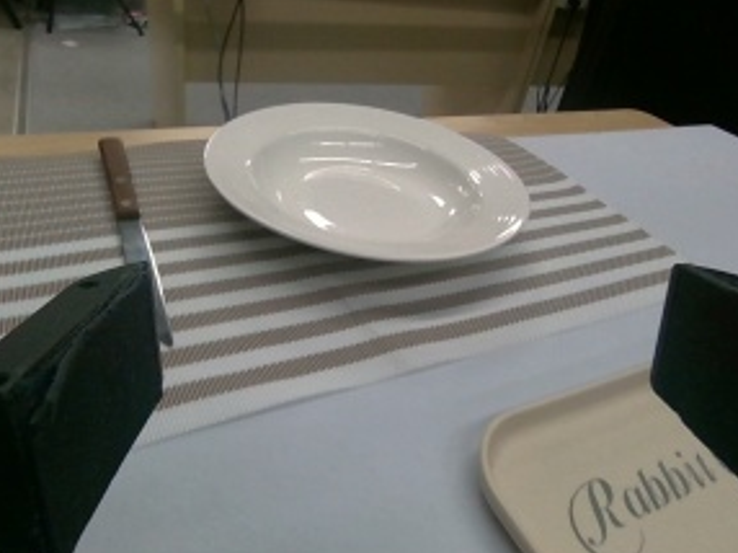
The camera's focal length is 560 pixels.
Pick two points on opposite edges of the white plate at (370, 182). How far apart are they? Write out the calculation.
Real span ≈ 20.6 cm
Edges: (205, 150), (524, 214)
Span in pixels = √((524 - 205)² + (214 - 150)²) = 325 px
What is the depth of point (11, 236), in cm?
31.2
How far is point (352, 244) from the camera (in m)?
0.305
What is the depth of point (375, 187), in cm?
40.2
